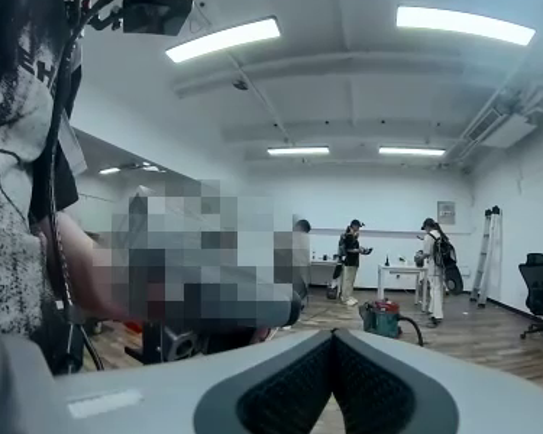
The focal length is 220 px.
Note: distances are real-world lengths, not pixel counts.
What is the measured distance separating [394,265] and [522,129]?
3072 mm

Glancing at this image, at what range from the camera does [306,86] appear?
3.138 meters

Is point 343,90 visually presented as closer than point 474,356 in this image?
No

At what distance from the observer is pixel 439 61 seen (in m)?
1.919

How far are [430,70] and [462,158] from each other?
2490 millimetres

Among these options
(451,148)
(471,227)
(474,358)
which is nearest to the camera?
(474,358)

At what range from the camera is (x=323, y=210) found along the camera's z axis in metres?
5.210

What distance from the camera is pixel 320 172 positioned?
534.2 cm

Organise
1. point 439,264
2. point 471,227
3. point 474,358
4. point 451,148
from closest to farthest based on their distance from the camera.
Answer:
point 474,358, point 439,264, point 451,148, point 471,227

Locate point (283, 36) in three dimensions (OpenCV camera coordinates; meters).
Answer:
(0.013, -2.301, 2.386)

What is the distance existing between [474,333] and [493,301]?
1.902m

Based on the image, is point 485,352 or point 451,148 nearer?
point 485,352

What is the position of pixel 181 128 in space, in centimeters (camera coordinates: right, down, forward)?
(-161.4, -152.5, 374.8)

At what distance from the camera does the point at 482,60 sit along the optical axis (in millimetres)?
1539

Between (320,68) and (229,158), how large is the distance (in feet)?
9.766

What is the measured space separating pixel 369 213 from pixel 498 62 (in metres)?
3.877

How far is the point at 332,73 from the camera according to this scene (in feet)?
8.280

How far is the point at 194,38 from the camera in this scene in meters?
1.876

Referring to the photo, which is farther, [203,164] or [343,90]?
[203,164]

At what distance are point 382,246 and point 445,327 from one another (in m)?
2.621

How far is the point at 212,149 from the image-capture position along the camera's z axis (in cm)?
451.9

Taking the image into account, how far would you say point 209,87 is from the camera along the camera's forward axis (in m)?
3.297

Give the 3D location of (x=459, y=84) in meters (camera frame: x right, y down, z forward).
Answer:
(2.540, -1.994, 2.075)
